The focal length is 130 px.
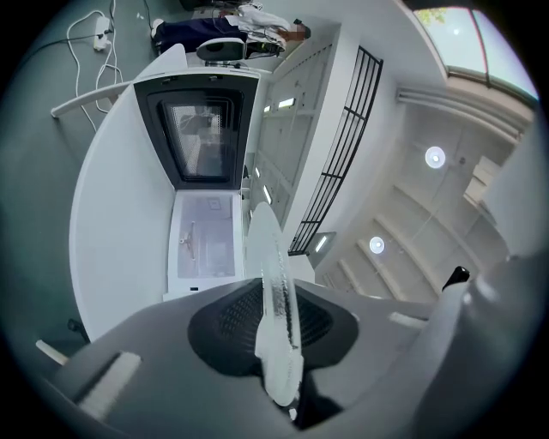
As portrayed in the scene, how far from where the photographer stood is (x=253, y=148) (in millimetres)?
5621

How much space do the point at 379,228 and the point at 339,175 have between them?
282.8cm

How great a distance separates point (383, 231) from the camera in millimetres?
3823

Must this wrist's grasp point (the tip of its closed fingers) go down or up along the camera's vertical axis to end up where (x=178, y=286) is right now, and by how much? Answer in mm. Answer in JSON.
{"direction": "down", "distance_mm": 144}

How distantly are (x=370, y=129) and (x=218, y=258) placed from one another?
13.010 ft

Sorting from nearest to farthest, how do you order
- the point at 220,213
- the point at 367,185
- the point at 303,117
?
the point at 220,213
the point at 303,117
the point at 367,185

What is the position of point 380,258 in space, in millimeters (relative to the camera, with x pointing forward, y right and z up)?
(3728, 3890, -1432)

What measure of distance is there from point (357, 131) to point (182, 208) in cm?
365.2

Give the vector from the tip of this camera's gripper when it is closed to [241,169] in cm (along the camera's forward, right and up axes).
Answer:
(25.3, -9.6, 19.8)

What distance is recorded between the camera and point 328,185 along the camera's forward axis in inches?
126.35

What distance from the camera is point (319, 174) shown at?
2.743 meters

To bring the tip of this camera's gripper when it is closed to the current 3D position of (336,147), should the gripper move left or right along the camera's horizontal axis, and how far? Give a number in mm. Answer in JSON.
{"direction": "right", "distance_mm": 1490}

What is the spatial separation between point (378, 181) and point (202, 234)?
4.837m

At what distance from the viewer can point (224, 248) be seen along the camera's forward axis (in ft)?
1.270

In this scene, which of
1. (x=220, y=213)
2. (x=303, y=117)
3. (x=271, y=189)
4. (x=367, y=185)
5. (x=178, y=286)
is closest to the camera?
(x=178, y=286)

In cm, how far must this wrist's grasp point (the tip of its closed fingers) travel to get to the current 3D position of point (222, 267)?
31.3

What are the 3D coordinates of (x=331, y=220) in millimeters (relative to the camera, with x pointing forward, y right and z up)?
(4058, 1985, -75)

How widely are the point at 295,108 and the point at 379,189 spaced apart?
365.4cm

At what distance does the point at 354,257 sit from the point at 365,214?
1.746 metres

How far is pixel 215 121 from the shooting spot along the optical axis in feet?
0.752

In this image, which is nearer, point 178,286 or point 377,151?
point 178,286

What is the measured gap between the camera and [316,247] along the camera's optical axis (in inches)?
191.55

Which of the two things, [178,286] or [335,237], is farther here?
[335,237]

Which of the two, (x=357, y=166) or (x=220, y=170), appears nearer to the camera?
(x=220, y=170)

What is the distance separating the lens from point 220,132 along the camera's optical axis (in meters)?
0.257

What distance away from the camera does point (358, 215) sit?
4122 mm

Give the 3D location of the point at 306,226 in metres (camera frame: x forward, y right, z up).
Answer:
(4.004, 1.111, -0.262)
